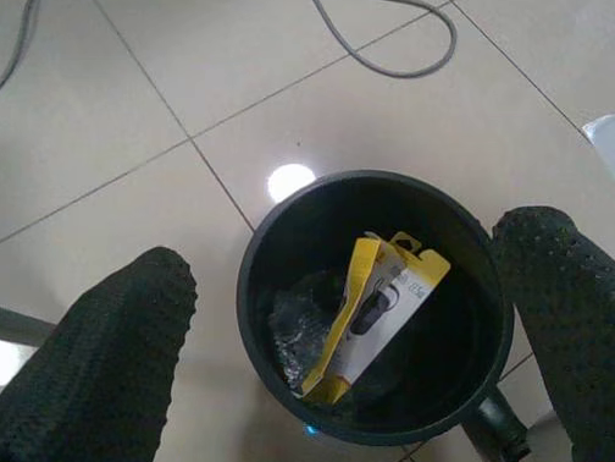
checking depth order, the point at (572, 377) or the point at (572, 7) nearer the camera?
The point at (572, 377)

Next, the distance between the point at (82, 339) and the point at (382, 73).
86.0cm

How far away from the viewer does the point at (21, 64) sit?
82.4cm

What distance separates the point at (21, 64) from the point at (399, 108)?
64.3cm

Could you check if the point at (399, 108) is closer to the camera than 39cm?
No

